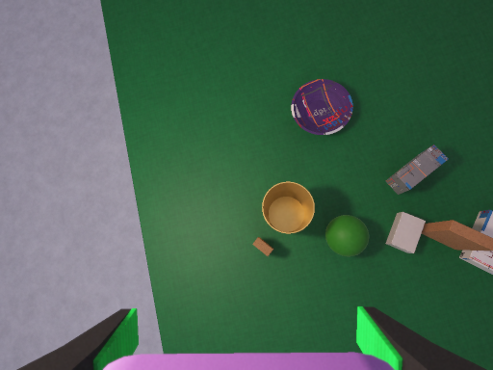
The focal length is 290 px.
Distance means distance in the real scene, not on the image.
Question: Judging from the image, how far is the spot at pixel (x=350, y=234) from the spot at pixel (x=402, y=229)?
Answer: around 10.3 cm

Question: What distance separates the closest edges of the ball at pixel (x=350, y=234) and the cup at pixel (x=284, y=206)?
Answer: around 3.5 cm

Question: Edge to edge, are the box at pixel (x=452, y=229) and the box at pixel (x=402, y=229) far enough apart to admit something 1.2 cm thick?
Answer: nope

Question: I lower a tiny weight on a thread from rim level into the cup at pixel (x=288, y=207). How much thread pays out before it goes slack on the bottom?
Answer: around 10.0 cm

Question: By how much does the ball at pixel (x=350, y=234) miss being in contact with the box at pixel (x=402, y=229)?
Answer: around 3.9 cm

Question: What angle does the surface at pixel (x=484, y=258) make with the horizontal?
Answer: around 1°

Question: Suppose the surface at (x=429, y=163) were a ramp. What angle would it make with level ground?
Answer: around 0°

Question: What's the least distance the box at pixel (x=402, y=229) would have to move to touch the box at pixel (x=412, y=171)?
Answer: around 3.2 cm

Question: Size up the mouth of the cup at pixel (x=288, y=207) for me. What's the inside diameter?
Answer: around 7.3 cm

